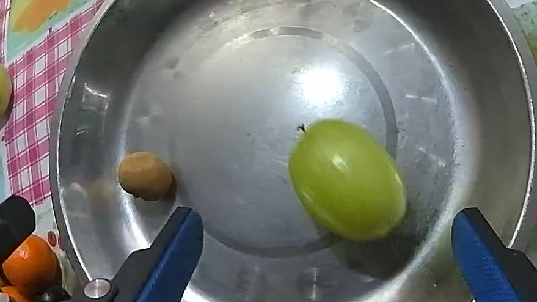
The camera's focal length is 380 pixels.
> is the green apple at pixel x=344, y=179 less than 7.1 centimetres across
Yes
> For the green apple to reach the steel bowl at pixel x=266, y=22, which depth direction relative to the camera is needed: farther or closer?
farther
